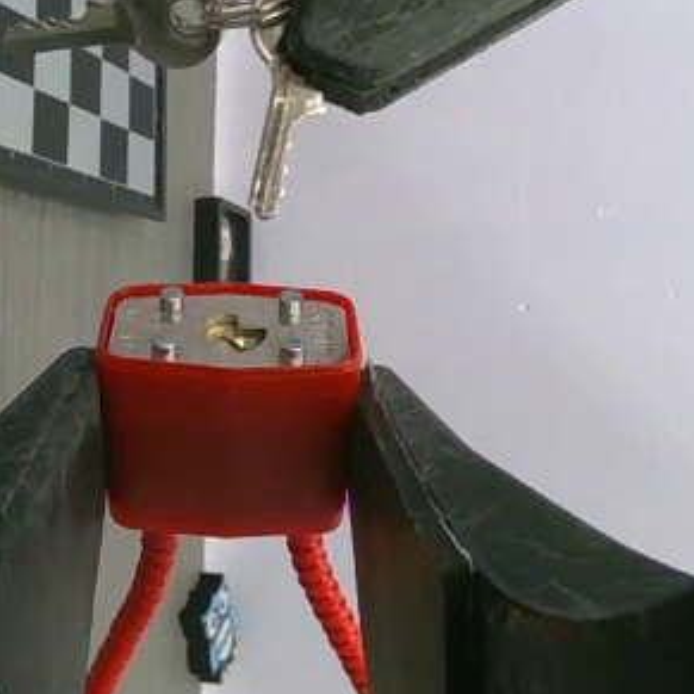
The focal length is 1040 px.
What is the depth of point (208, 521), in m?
0.137
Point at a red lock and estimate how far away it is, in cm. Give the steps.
Pixel: (225, 356)
Opposite edges: (230, 284), (230, 535)
Span in pixels = 535 - 284 = 251 px
Real span ~ 3.3 cm
Depth = focal length * real span / span in pixels = 1040 * 3.3 / 251 = 13.7 cm
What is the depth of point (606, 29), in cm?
75.6
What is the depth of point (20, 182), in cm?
52.8
